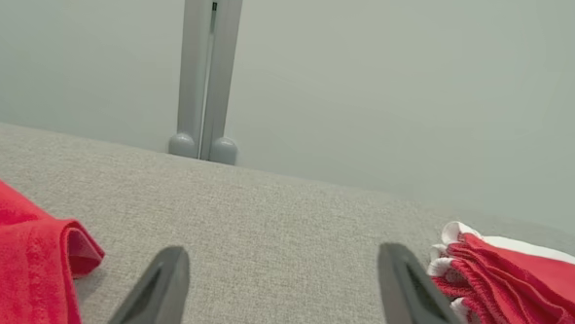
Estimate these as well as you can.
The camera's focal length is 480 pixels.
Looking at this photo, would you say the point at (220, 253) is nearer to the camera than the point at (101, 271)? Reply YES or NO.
NO
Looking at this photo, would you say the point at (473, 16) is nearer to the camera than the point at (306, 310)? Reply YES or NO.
NO
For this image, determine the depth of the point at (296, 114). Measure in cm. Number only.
67.6
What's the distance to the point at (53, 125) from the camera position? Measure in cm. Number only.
68.2
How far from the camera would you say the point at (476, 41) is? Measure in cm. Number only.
62.4
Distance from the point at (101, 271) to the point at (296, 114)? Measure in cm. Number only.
46.0
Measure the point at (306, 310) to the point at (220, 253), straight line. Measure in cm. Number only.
6.5
